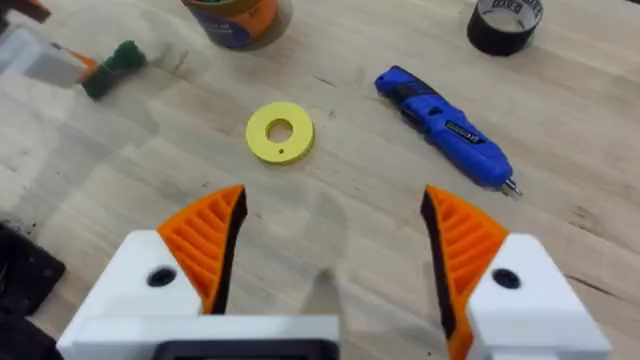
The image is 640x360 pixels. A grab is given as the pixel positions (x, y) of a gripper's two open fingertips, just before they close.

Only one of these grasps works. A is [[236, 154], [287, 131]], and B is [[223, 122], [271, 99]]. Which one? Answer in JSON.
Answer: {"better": "A", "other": "misses"}

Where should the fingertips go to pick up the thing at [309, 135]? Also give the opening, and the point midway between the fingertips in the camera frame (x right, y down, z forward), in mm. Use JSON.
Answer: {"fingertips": [[281, 135], [318, 120]], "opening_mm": 54, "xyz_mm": [-33, -63, 496]}

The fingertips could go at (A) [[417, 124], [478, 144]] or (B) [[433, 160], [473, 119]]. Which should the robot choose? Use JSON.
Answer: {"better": "B", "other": "too_narrow"}

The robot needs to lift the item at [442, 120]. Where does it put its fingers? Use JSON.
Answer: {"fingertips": [[405, 135], [471, 117]]}

